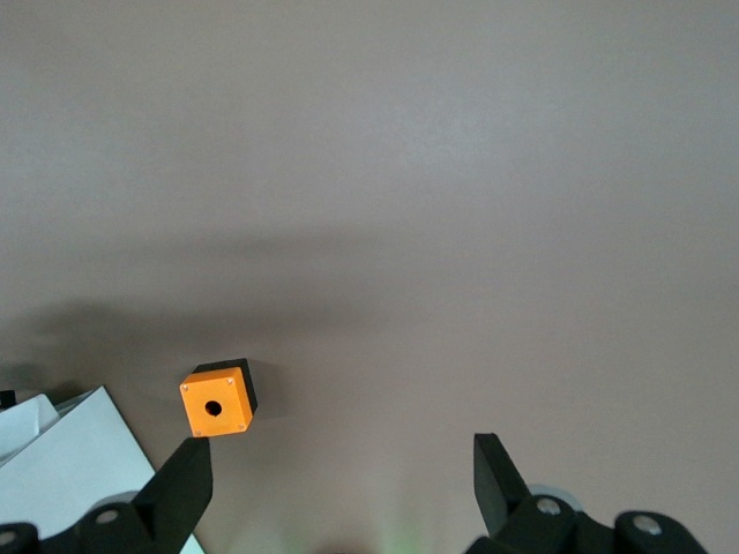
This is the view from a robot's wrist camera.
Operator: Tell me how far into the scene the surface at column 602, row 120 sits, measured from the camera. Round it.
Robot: Estimated at 55 cm.
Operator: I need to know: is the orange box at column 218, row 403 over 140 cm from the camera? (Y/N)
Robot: N
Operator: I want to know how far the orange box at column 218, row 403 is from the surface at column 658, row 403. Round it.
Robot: I'd say 62 cm.
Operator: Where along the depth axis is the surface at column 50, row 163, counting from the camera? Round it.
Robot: Looks like 56 cm.
